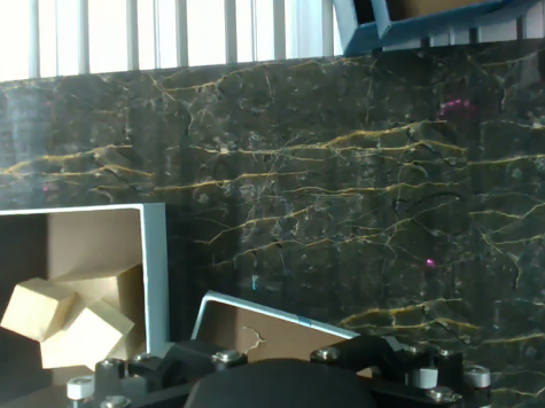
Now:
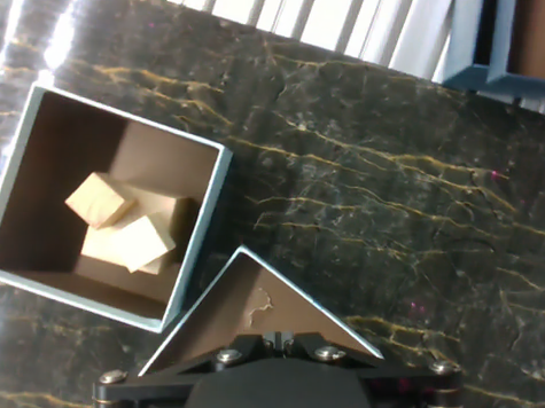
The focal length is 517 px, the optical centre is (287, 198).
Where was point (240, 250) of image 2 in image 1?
[206, 299]
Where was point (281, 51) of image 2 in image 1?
[173, 83]
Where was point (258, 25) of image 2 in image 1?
[141, 66]
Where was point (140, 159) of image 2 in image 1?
[75, 246]
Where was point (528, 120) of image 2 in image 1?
[443, 57]
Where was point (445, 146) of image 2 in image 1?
[372, 113]
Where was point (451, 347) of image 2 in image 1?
[456, 309]
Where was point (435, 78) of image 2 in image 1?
[336, 51]
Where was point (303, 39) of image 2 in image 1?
[191, 63]
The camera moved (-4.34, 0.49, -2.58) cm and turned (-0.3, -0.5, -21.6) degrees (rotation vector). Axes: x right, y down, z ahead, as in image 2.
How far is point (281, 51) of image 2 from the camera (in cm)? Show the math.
Same point in image 1: (173, 83)
Lens distortion: small
With the camera's turn undone = (173, 83) rotated by (0.3, 0.5, 21.6) degrees = (228, 47)
Disparity in x = 228 − 281 = -53 px
Pixels from centre = 228 − 287 = -59 px
Depth = (focal length × move right − pixels from centre × move ahead) ÷ disparity = (517 × (-4.34) − (-59) × (-2.58)) ÷ (-53) = (-2243.78 − 152.22) ÷ (-53) = -2396 ÷ (-53) = 45.2 cm
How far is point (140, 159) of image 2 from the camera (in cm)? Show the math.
Same point in image 1: (75, 246)
Lens distortion: small
With the camera's turn undone = (75, 246) rotated by (0.3, 0.5, 21.6) degrees = (78, 163)
Disparity in x = 78 − 140 = -62 px
Pixels from centre = 78 − 287 = -209 px
Depth = (focal length × move right − pixels from centre × move ahead) ÷ disparity = (517 × (-4.34) − (-209) × (-2.58)) ÷ (-62) = (-2243.78 − 539.22) ÷ (-62) = -2783 ÷ (-62) = 44.9 cm
